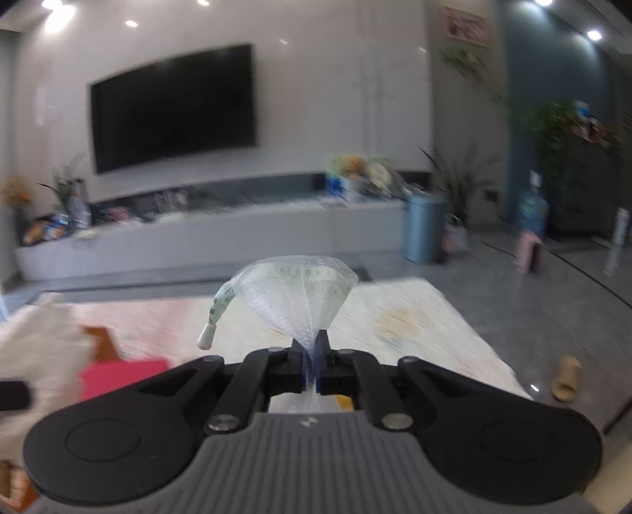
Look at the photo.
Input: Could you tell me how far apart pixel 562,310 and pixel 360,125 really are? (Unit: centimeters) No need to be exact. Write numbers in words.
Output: One hundred fifty-eight centimetres.
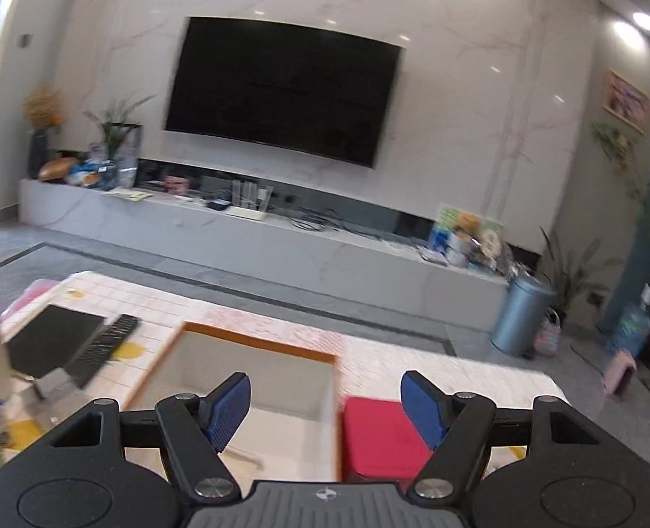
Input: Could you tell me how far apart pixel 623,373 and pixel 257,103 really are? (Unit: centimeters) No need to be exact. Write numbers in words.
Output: Two hundred thirty-four centimetres.
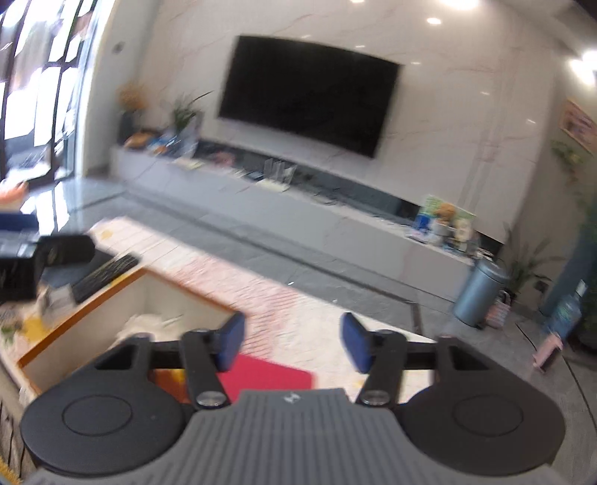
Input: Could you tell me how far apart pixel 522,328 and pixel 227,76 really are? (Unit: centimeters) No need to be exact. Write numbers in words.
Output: Two hundred eighty-eight centimetres.
